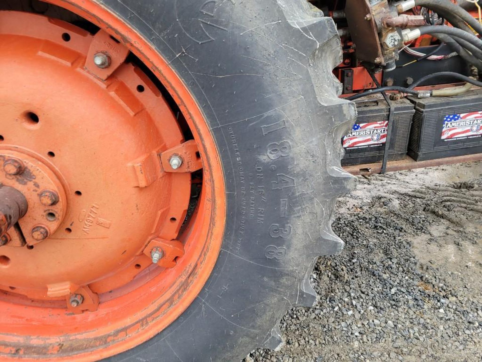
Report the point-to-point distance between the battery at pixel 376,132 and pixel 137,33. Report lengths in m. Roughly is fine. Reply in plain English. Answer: Somewhere around 1.0 metres.
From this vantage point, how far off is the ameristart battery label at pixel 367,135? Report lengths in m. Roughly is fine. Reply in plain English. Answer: Its depth is about 1.9 metres.
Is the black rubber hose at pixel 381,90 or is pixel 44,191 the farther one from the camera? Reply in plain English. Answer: The black rubber hose at pixel 381,90 is the farther one.
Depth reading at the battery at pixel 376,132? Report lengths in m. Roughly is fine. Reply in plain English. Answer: Roughly 1.9 metres from the viewpoint.
